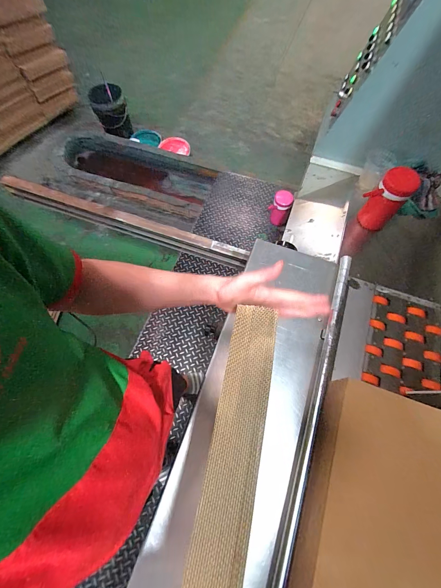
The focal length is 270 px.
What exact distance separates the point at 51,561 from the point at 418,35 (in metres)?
1.422

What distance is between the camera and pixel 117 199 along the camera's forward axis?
7.990 feet

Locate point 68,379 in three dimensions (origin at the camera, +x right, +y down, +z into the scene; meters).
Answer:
(-0.160, 0.090, 0.287)

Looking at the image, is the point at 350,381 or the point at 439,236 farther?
the point at 439,236

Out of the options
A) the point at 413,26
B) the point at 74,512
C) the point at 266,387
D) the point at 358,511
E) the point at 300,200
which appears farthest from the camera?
the point at 300,200

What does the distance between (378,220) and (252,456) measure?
1.045 metres

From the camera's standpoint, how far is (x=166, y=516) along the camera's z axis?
2.226 feet

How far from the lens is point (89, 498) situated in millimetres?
298

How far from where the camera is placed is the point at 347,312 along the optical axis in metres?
0.959

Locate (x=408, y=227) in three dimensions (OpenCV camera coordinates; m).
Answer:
(0.857, -0.306, 1.175)

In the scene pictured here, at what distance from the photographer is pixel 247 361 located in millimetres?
385

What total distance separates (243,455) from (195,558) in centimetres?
11.6

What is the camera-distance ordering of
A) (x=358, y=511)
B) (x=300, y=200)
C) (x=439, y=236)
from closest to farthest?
(x=358, y=511), (x=439, y=236), (x=300, y=200)

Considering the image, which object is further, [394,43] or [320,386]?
[394,43]

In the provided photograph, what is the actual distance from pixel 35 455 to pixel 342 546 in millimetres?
769

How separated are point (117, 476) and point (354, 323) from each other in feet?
2.871

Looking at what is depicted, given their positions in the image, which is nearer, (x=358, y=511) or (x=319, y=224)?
(x=358, y=511)

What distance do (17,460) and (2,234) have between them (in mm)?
186

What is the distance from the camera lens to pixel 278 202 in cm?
173.0

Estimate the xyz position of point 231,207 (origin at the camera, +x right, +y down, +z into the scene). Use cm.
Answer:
(8.6, -64.5, 194.6)

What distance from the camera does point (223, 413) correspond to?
0.363 m

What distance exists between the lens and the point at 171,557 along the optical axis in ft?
2.117

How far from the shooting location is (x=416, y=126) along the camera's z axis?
101.6 centimetres
